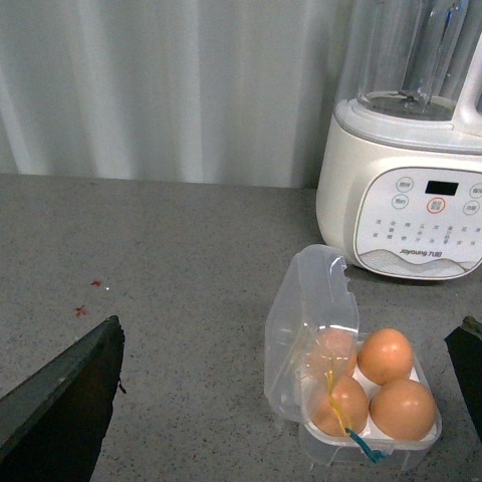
- If the egg at pixel (404, 407) were nudged slightly to the right from the camera's view, would the egg at pixel (404, 407) and the lid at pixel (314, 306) end up closer together or further apart?
- Further apart.
- Would the right arm have the shorter reach to the lid, if arms stood at the photo's left and right edges?
- Yes.
- In a top-to-bottom list of what's in the photo, would the egg at pixel (404, 407) be placed after the lid?
- Yes.
